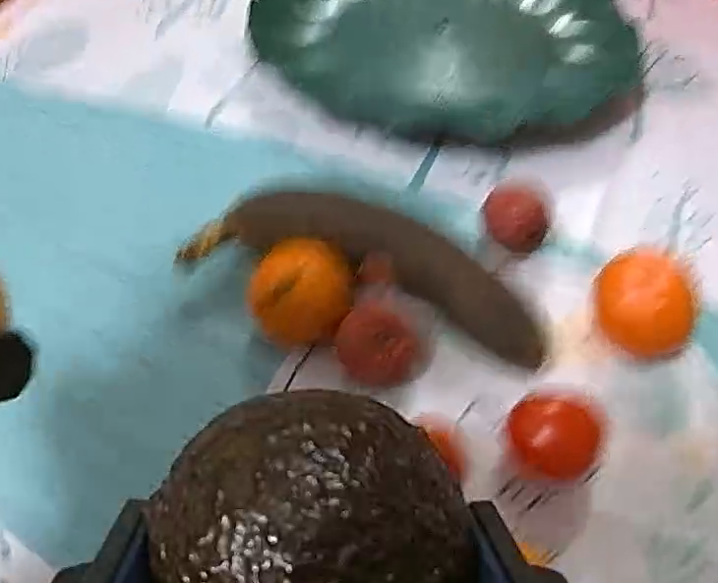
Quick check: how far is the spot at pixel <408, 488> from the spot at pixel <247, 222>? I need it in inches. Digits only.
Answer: 6.7
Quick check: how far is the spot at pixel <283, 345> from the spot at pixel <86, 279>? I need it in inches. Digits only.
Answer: 4.2
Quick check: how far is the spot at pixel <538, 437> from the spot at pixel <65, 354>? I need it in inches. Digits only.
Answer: 7.9
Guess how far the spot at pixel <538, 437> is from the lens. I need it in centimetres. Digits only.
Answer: 19.1
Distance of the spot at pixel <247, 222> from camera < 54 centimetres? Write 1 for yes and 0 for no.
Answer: 1
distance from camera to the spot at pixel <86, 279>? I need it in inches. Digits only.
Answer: 10.5
